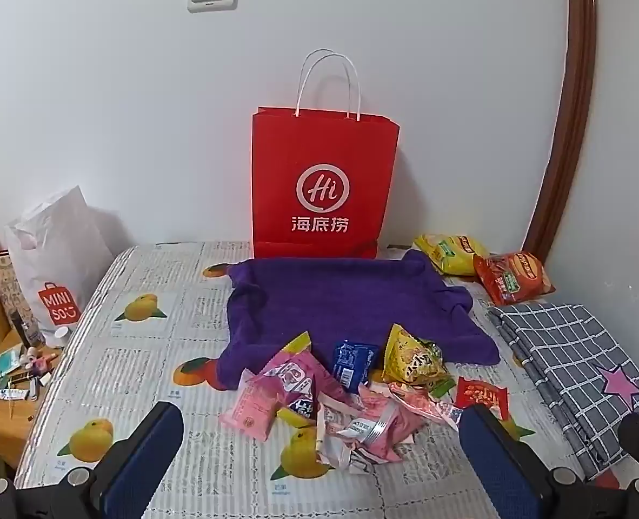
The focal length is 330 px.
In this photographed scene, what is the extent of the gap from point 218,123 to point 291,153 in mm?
185

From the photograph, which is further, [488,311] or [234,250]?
[234,250]

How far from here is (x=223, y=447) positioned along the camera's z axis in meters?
0.29

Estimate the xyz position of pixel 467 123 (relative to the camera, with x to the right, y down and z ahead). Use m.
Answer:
(0.308, -0.298, 0.612)

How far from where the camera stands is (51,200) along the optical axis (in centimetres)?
50.9

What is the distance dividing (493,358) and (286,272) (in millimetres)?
355

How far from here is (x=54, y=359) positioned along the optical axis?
1.665 feet

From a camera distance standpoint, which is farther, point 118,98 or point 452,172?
point 452,172

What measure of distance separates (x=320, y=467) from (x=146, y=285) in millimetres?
415

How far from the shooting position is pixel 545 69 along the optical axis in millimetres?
546

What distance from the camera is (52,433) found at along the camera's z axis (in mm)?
250

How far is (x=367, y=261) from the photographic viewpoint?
0.57 m

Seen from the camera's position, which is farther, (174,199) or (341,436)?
(174,199)

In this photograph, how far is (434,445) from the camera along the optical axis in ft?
1.01

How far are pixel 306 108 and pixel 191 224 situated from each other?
0.32 m

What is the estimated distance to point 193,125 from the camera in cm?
55.4

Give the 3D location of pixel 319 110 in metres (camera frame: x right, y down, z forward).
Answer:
(0.000, -0.277, 0.571)

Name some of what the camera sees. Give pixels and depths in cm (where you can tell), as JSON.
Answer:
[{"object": "cluttered wooden nightstand", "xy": [14, 388]}, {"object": "pink star", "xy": [619, 383]}, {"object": "white shopping bag", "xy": [51, 264], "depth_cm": 46.5}, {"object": "red paper bag", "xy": [321, 179], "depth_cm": 51.6}, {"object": "purple towel", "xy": [354, 308], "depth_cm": 50.5}]
